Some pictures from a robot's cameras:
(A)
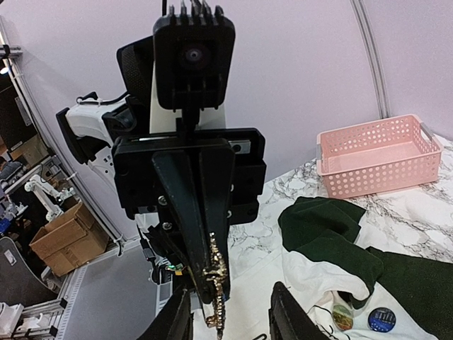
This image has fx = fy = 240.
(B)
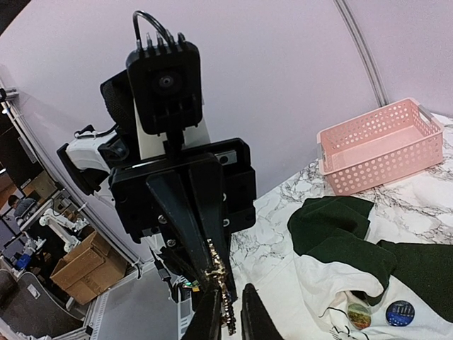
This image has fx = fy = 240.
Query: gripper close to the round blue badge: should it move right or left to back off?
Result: left
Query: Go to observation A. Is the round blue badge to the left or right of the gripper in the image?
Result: right
